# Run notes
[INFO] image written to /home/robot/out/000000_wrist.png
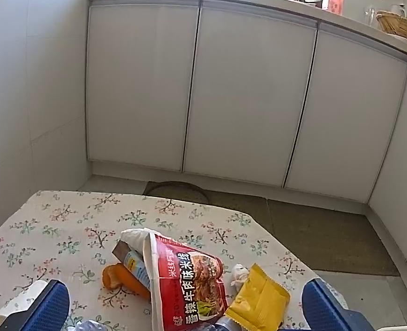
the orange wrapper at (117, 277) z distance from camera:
354 millimetres.
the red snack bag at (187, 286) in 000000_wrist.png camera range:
289 millimetres.
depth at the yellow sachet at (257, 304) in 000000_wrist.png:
303 millimetres.
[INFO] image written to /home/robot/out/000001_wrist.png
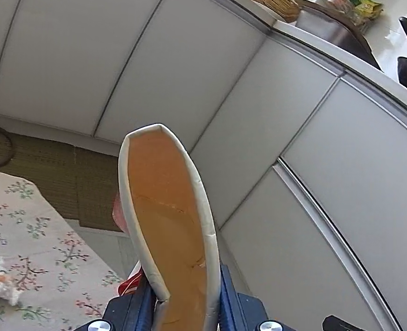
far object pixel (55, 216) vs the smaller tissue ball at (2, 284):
Pixel (55, 216).
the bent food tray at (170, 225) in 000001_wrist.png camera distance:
113 millimetres.
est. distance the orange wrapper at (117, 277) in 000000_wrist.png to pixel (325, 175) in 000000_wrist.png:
944 millimetres.
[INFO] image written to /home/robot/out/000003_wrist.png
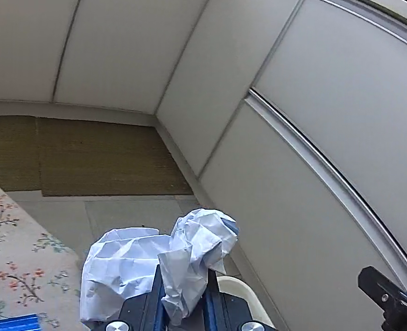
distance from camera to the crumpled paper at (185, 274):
91 millimetres.
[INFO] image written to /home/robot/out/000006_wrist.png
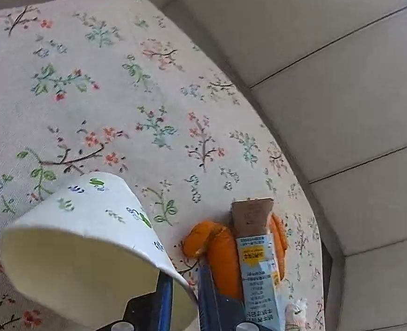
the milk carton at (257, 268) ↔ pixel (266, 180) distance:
151 millimetres.
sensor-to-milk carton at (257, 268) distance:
206 millimetres.
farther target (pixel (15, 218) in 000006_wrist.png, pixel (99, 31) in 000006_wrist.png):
Pixel (99, 31) in 000006_wrist.png.
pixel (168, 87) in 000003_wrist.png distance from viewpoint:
1043 millimetres.
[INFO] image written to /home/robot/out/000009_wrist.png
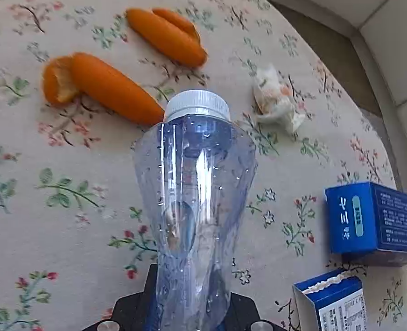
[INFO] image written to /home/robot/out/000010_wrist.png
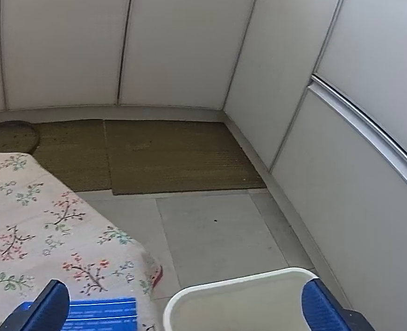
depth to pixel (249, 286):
335 millimetres.
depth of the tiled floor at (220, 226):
752 millimetres.
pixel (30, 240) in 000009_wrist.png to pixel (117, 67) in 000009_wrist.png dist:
139 millimetres.
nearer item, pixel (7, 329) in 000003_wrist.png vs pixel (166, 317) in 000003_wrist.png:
Pixel (166, 317) in 000003_wrist.png.
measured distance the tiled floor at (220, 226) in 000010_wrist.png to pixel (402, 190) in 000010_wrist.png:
467 millimetres.
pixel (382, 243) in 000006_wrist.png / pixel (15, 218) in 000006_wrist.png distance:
1228 millimetres.
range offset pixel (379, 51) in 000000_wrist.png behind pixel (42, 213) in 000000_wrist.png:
382 millimetres.
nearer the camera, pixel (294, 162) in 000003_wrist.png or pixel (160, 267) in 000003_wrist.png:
Pixel (160, 267) in 000003_wrist.png.
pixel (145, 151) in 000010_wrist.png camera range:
929 millimetres.
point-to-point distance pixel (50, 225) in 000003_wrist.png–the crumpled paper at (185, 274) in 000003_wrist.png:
644 millimetres.
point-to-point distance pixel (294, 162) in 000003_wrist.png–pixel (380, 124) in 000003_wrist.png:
208 millimetres.
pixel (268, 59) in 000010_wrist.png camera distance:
831 millimetres.
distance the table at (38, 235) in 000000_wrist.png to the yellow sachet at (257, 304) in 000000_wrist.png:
365 millimetres.
